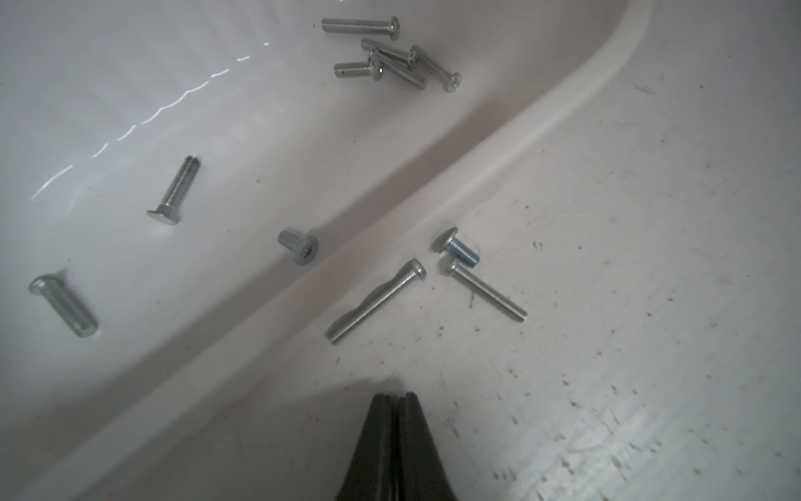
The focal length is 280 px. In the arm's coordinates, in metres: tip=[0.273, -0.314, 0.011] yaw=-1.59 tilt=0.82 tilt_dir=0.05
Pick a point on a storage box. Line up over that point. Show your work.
Storage box: at (216, 109)
Going straight down, the gripper lands at: (397, 401)
Gap right in the image ≈ -0.092 m
Gap up in the image ≈ 0.126 m
Image right, in the arm's axes = (cos(yaw), sin(yaw)) = (cos(-1.59), sin(-1.59)) = (-0.019, -1.000)
Image up, in the arm's axes = (-sin(yaw), cos(yaw)) = (1.000, -0.019)
Move = gap right * image right + gap up * image up = -0.092 * (-0.019, -1.000) + 0.126 * (1.000, -0.019) = (0.128, 0.090) m
New position = tip + move = (0.273, -0.314) + (0.128, 0.090) = (0.401, -0.224) m
Distance to move = sqrt(0.128^2 + 0.090^2) = 0.156 m
Lined up before the move (within 0.02 m)? 0.156 >= 0.02, so no
